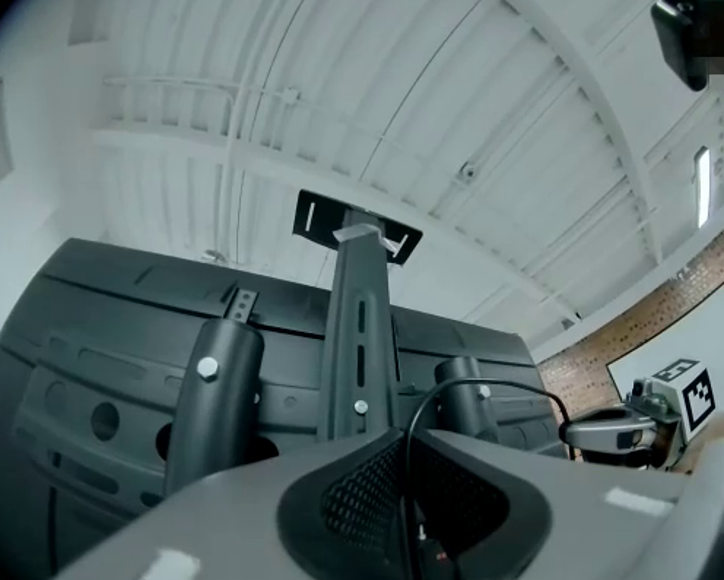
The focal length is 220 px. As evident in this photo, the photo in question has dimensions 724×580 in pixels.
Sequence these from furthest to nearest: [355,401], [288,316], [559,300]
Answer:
[559,300], [288,316], [355,401]

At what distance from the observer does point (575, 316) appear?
2317 millimetres

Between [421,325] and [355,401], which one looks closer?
[355,401]

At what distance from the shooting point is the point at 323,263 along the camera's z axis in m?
1.959

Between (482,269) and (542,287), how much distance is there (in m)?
0.894

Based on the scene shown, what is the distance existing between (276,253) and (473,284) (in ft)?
6.261

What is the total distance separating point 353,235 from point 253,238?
1.695 m

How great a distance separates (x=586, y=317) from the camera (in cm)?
229.6

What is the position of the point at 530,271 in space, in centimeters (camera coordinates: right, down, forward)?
(177.2, -25.9, 194.0)

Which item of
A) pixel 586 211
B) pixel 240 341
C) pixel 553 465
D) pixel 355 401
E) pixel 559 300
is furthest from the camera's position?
pixel 559 300

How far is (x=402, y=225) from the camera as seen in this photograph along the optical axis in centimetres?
44.4

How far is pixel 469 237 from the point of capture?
1727 mm

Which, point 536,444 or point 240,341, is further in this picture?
point 536,444

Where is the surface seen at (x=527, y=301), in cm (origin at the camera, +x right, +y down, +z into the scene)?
(205.5, 9.2, 227.6)

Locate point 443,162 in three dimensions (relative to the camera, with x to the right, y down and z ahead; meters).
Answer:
(0.500, -0.857, 1.316)

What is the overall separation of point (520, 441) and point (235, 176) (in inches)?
73.57

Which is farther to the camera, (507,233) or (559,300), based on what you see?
(559,300)

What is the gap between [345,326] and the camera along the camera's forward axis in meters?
0.233

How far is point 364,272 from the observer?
0.299m

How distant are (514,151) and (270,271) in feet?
7.032

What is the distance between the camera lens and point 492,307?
7.842 feet

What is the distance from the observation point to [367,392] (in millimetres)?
189

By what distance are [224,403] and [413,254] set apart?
187.7 cm
